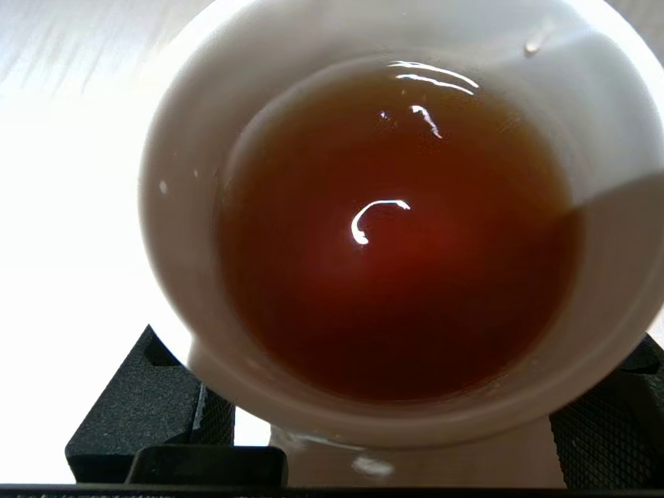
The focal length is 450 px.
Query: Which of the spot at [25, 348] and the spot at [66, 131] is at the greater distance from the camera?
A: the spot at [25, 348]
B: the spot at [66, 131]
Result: B
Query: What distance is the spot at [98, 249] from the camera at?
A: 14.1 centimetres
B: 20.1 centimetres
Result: B
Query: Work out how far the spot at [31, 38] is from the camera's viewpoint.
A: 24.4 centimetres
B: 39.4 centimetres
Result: A
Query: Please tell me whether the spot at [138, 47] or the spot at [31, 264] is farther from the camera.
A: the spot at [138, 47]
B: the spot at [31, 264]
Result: A
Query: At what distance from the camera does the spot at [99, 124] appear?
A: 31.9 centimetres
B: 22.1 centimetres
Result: B
